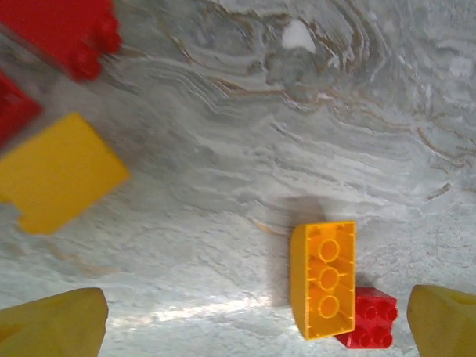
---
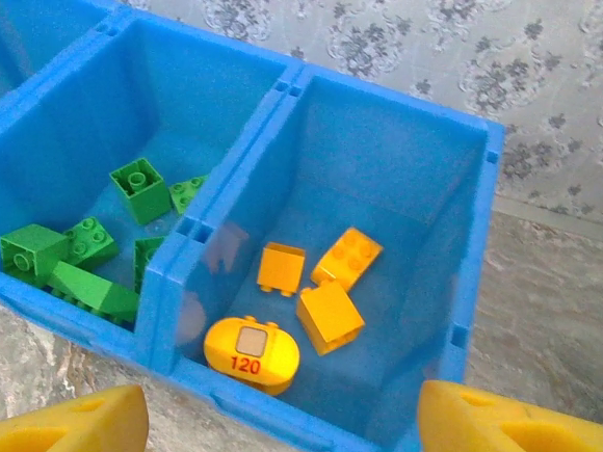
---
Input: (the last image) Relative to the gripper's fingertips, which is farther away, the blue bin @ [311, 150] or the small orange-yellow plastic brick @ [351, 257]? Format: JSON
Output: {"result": "blue bin"}
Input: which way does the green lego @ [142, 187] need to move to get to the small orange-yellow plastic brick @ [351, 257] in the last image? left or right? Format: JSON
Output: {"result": "right"}
